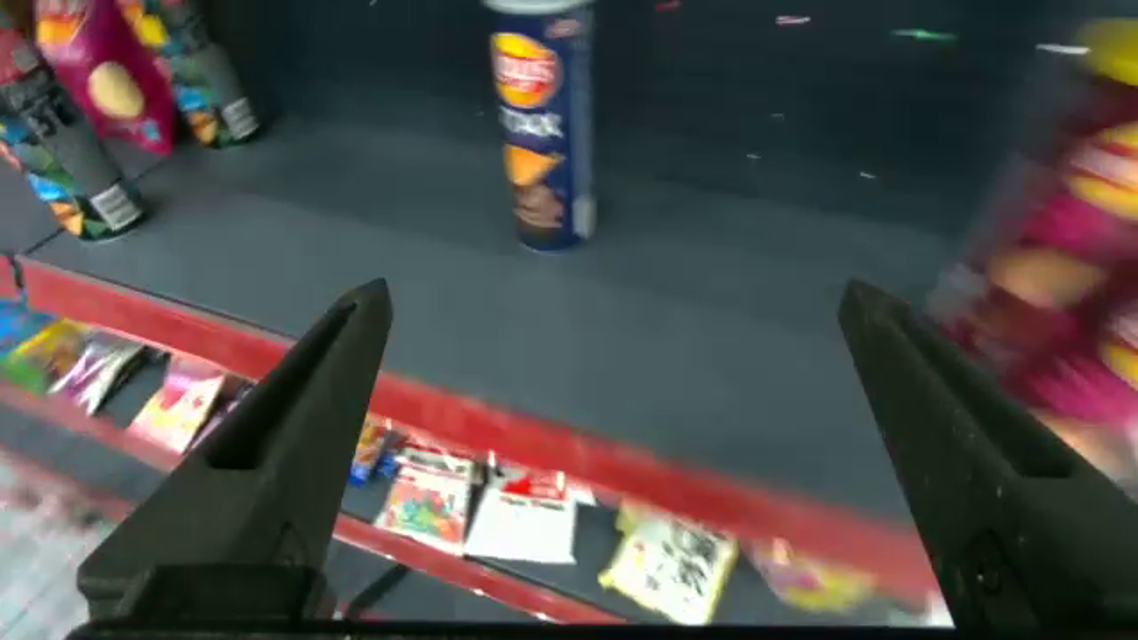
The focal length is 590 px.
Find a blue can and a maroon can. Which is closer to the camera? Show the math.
Blue can: pixel (539, 132), depth ≈ 41.2 cm
Maroon can: pixel (1067, 267), depth ≈ 35.0 cm
Depths: 35.0 < 41.2
Answer: maroon can
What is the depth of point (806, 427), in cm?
38.4
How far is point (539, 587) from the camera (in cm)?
72.7
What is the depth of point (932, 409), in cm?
9.2
